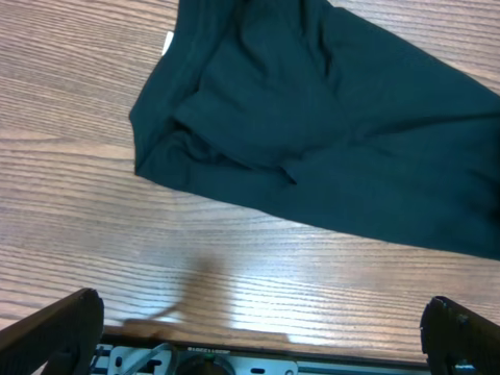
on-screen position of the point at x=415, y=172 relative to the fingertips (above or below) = above
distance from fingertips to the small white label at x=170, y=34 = 33.4 centimetres
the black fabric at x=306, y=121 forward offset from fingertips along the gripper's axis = 29.9 centimetres
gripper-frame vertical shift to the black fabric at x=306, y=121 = 2.6 centimetres down
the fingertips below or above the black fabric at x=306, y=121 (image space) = below
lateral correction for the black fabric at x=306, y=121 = right
